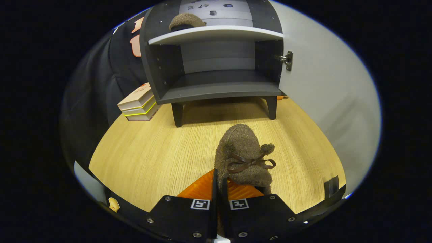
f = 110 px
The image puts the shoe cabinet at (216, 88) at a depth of 10.5 in.
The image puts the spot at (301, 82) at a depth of 6.0 in.
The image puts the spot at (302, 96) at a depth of 6.3 in.
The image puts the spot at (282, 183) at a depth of 6.6 in.
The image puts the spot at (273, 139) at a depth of 10.4 in.
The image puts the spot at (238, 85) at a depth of 10.7 in.
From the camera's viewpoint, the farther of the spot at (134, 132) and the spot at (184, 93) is the spot at (134, 132).
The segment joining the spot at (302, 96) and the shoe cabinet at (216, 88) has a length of 8.0 in.
